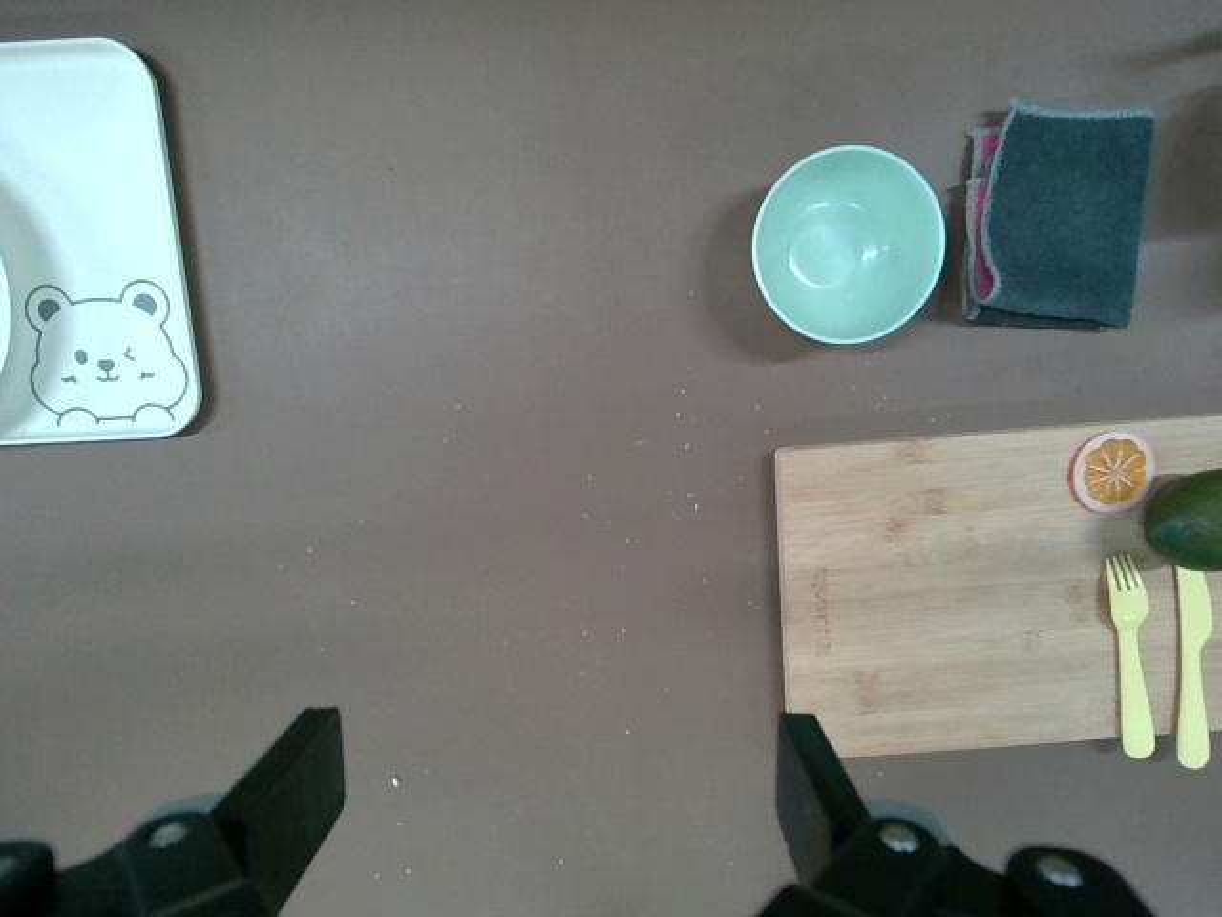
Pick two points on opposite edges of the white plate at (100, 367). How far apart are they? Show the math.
Physical size ≈ 27.4 cm
Edges: (100, 39), (100, 440)
Size in the image = 440 - 39 = 401 px
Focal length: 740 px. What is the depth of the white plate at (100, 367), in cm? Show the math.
Depth = focal length * physical size / size in the image = 740 * 27.4 / 401 = 50.6 cm
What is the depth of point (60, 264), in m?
0.520
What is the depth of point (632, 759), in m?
0.575
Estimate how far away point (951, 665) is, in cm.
54.3
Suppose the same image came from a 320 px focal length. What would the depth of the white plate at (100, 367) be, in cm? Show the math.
Depth = focal length * physical size / size in the image = 320 * 27.4 / 401 = 21.9 cm
